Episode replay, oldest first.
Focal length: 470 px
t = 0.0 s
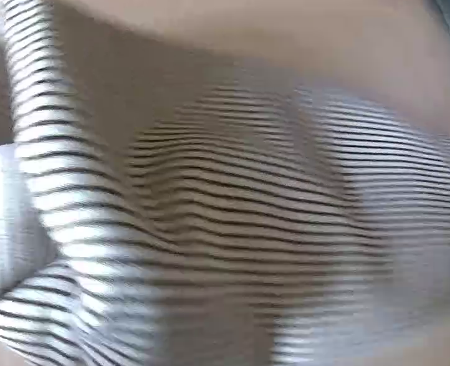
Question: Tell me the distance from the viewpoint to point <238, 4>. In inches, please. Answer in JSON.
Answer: {"result_in": 10.6}

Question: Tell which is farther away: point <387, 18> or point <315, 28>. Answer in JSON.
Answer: {"result": "point <387, 18>"}

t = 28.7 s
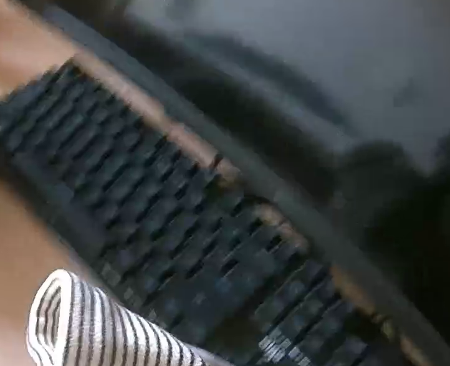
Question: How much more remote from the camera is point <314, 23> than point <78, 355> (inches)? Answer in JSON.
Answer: {"result_in": 6.4}

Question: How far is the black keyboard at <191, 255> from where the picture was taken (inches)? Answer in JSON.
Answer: {"result_in": 12.7}

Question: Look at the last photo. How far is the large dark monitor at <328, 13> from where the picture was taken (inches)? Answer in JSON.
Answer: {"result_in": 11.3}

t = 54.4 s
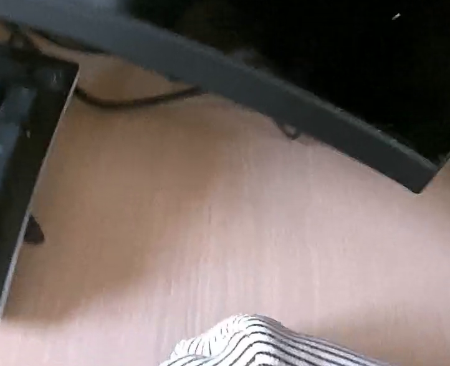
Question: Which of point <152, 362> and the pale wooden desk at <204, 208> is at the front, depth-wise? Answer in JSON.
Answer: {"result": "point <152, 362>"}

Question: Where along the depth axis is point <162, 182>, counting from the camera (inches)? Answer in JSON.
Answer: {"result_in": 10.5}

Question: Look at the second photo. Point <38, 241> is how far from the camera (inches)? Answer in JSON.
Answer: {"result_in": 12.7}

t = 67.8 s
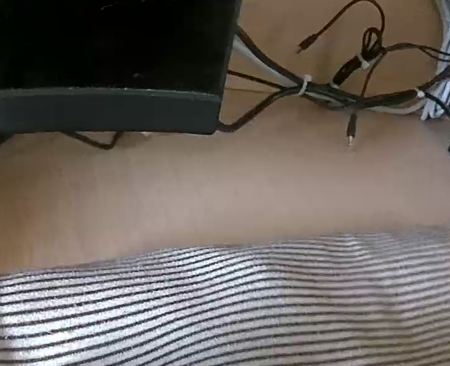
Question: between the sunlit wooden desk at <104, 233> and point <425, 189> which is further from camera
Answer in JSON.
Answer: {"result": "point <425, 189>"}

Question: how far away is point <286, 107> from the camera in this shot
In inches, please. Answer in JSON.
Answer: {"result_in": 16.9}

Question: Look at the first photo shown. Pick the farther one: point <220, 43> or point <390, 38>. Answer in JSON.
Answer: {"result": "point <390, 38>"}

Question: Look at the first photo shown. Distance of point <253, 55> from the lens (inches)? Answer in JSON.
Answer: {"result_in": 10.0}

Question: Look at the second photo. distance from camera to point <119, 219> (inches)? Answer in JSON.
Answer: {"result_in": 12.9}

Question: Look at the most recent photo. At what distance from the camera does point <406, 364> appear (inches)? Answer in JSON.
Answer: {"result_in": 6.3}

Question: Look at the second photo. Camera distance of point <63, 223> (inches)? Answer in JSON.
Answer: {"result_in": 12.5}

